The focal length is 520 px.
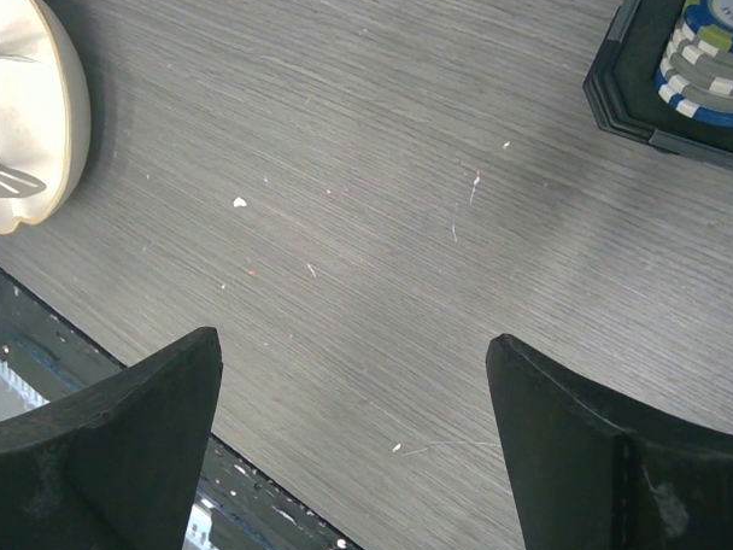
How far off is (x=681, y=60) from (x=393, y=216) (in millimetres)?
156

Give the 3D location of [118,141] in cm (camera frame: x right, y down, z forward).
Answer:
(-17.8, -9.6, 37.2)

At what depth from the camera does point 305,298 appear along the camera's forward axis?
1.090 feet

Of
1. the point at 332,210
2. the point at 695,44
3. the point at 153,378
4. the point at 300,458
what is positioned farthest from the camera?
the point at 300,458

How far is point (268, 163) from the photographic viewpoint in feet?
1.04

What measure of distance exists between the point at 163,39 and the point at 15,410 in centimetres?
45.4

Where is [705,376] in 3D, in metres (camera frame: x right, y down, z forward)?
(0.155, 0.047, 0.237)

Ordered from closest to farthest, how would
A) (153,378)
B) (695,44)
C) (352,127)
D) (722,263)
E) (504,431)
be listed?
1. (153,378)
2. (504,431)
3. (695,44)
4. (722,263)
5. (352,127)

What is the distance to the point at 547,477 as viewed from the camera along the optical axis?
4.04 inches

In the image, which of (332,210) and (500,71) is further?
(332,210)

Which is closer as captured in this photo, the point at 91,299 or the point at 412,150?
the point at 412,150

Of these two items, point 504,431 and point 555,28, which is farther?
point 555,28

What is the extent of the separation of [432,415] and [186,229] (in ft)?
0.69

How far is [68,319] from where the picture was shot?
0.47m

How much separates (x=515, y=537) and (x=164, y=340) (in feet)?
0.94

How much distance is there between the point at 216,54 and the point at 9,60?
162mm

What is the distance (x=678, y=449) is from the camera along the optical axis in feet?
0.22

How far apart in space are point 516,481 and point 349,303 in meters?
0.20

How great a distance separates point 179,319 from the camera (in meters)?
0.39

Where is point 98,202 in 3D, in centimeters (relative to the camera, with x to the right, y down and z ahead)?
(-20.8, -5.6, 40.1)

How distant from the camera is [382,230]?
0.29 metres

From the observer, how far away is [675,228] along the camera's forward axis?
226 millimetres

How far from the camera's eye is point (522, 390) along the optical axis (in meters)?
0.12
